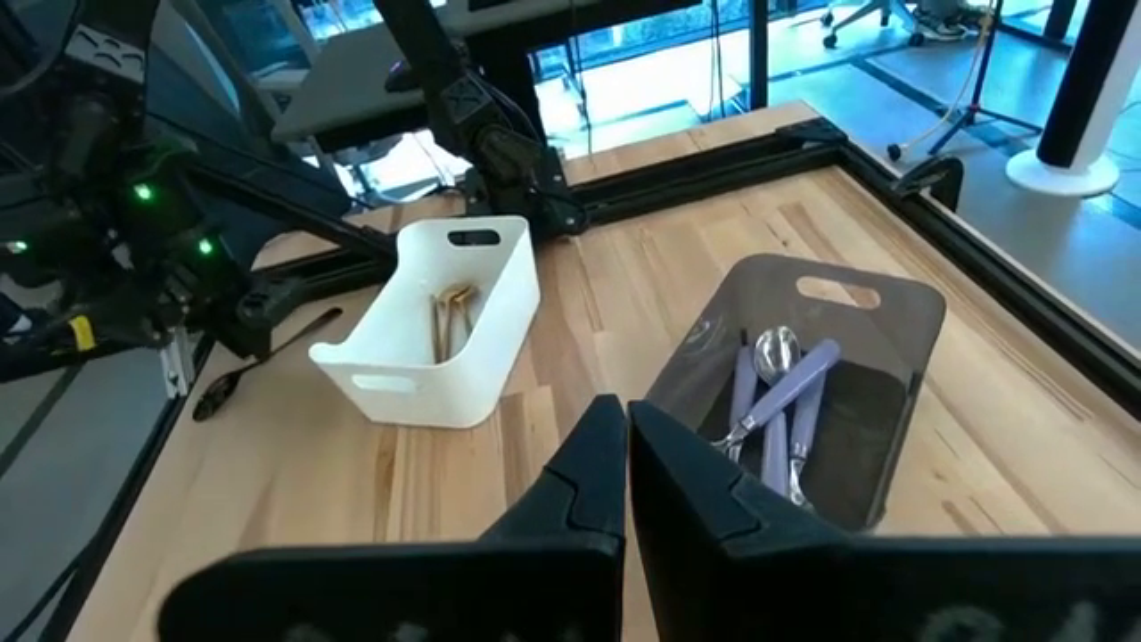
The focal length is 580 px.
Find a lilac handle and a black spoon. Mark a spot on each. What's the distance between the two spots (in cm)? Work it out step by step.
Lilac handle: pixel (806, 373), depth ≈ 40.1 cm
Black spoon: pixel (220, 391), depth ≈ 55.7 cm
Gap in the image plane ≈ 50.9 cm
Depth gap = 55.7 - 40.1 = 15.6 cm
Distance = √(gap in the image plane² + depth gap²) = √(50.9² + 15.6²) = 53.2 cm
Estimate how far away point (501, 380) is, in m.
0.48
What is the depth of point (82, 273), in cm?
43.7
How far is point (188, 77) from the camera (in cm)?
173.8
